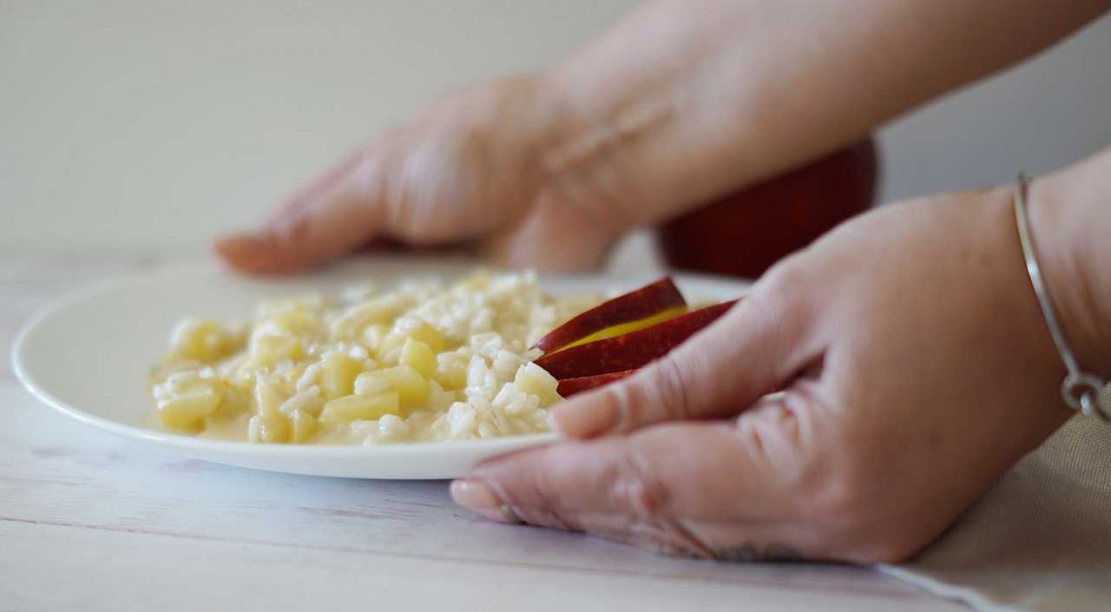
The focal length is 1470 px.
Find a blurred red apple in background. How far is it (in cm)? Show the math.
Pixel: (772, 214)
Edge pixels: (667, 261), (875, 170)
Size in pixels = sqrt((875 - 667)**2 + (261 - 170)**2) = 227 px
Actual size ~ 8.3 cm
Distance = focal length * actual size / size in pixels = 1470 * 8.3 / 227 = 53.7 cm
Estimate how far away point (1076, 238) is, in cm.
30.7
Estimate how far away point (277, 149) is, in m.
0.726
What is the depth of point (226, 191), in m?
0.745
